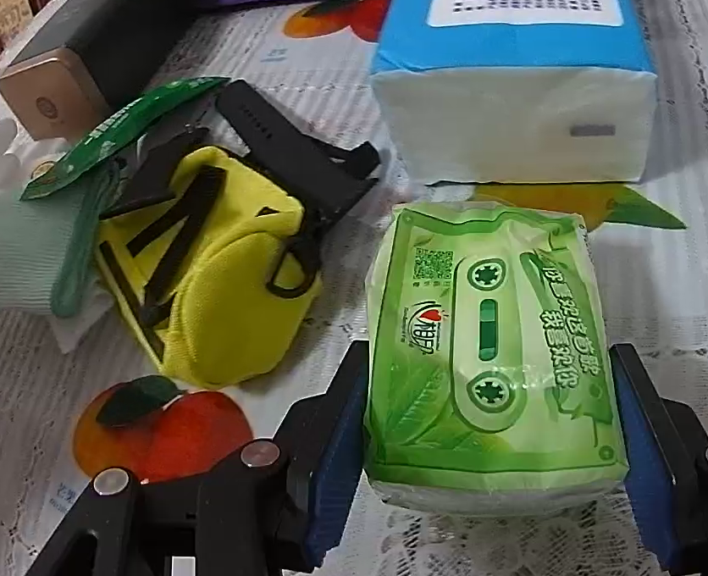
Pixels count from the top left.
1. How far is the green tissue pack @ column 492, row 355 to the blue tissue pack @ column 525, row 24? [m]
Looks like 0.105 m.
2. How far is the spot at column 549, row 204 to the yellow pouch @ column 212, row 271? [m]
Looks like 0.115 m.
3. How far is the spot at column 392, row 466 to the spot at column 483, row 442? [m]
Looks like 0.018 m.
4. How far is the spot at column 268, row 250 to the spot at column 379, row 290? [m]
Looks like 0.048 m.
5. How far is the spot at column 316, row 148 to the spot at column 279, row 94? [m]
Looks like 0.068 m.
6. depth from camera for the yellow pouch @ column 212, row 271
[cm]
About 15.1 cm from the camera.
